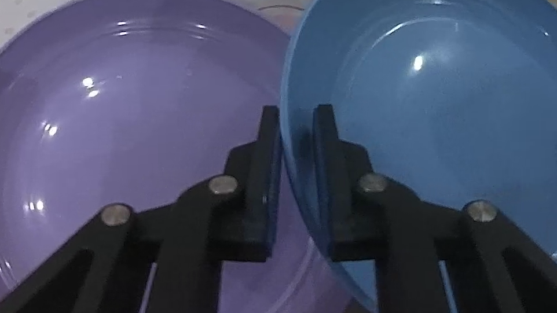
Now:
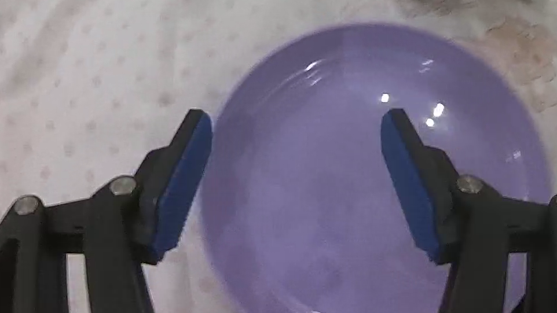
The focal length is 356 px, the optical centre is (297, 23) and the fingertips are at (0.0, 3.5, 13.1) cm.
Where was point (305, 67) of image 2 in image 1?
[68, 38]
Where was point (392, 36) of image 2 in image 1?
out of view
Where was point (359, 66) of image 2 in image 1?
[128, 36]
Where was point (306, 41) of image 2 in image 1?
[66, 11]
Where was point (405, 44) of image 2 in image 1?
[179, 8]
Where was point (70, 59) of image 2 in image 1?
out of view
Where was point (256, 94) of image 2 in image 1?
[14, 68]
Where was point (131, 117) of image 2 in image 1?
out of view
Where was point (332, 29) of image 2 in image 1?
out of view
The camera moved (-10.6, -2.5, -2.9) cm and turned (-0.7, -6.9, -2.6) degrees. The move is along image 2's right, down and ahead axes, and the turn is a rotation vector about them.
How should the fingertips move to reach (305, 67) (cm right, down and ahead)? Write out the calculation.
Match in image 1: (68, 38)
Lens distortion: too large to triangulate
Depth ≈ 20.7 cm
Right of the camera = (x - centre x) · depth / focal length = (305 - 297) · 20.7 / 356 = 0.5 cm
Down from the camera = (y - centre y) · depth / focal length = (67 - 23) · 20.7 / 356 = 2.6 cm
Offset = (right, down, depth) - fingertips = (0.5, 2.6, 20.7) - (0.0, 3.5, 13.1) = (0.5, -0.9, 7.6) cm
Is that point where the fingertips would close? no
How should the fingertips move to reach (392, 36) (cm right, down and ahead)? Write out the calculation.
Match in image 1: out of view, so can't triangulate
Depth ≈ 21.7 cm
Right of the camera ≈ 6.0 cm
Down from the camera ≈ 0.8 cm
Offset = (right, down, depth) - fingertips = (6.0, 0.8, 21.7) - (0.0, 3.5, 13.1) = (6.0, -2.7, 8.6) cm
Is that point where the fingertips would close? no
